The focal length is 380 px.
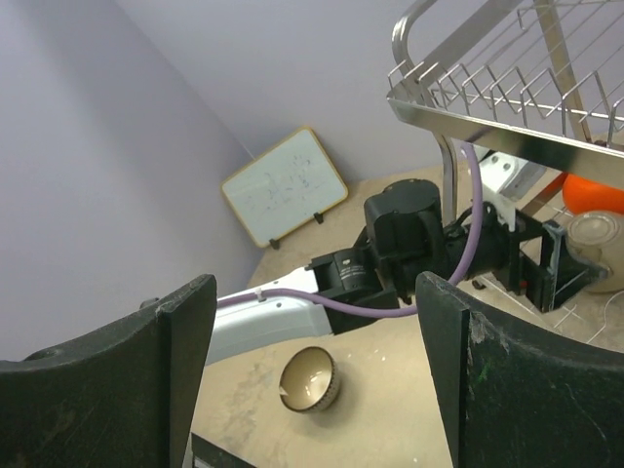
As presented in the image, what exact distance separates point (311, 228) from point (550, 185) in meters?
0.59

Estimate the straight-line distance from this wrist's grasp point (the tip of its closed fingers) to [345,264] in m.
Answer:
0.24

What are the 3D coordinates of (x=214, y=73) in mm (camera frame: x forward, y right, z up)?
(939, -256, 409)

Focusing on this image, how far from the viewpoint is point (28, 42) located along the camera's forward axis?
746 mm

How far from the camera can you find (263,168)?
1010 mm

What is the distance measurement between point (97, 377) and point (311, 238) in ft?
3.04

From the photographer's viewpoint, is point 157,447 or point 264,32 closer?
point 157,447

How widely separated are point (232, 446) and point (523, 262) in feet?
2.06

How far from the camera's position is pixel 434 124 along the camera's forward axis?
0.36m

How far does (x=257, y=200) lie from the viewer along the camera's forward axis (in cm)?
103.6

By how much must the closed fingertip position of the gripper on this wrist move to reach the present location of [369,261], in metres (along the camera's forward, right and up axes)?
(0.244, 0.053, -0.007)

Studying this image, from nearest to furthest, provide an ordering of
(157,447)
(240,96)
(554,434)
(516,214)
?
(554,434)
(157,447)
(516,214)
(240,96)

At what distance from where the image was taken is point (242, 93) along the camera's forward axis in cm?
95.6

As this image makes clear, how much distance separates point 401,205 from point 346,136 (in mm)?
631

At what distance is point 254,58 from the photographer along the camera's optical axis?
33.96 inches

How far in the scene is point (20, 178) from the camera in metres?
0.72

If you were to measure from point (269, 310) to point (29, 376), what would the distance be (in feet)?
1.07

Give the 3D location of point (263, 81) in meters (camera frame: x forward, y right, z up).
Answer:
(0.903, -0.130, 0.374)

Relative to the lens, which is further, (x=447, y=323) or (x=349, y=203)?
(x=349, y=203)

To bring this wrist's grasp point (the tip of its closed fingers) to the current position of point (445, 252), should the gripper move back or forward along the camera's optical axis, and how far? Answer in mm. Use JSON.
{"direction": "forward", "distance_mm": 213}

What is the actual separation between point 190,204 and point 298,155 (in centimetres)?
30.3

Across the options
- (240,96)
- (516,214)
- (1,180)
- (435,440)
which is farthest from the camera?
(240,96)

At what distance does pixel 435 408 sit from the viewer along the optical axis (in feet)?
1.80

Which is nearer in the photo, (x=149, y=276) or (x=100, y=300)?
(x=100, y=300)

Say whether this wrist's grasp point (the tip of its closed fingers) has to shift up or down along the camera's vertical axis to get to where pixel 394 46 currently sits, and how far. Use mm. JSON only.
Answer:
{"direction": "up", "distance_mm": 223}

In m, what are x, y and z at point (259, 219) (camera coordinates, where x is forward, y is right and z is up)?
(1.050, -0.161, 0.053)

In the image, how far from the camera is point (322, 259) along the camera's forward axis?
16.09 inches
